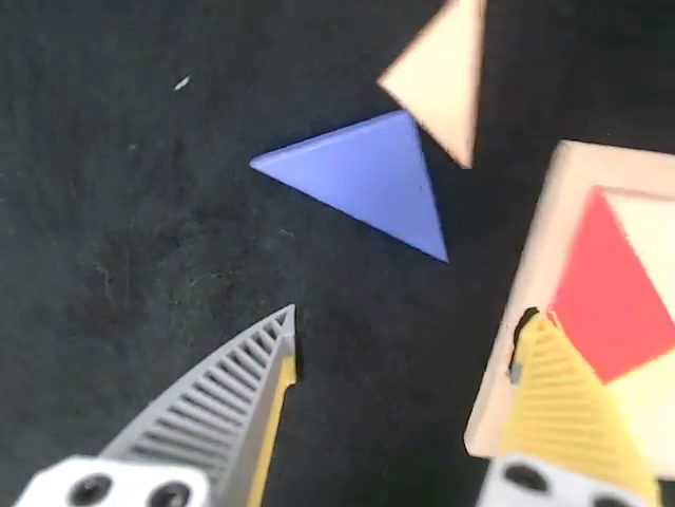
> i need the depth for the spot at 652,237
around 15.4 centimeters
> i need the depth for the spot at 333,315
around 16.7 centimeters
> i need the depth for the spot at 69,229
around 15.5 centimeters
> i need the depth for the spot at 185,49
around 13.4 centimeters
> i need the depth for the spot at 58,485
around 7.0 centimeters
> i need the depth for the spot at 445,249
around 15.7 centimeters
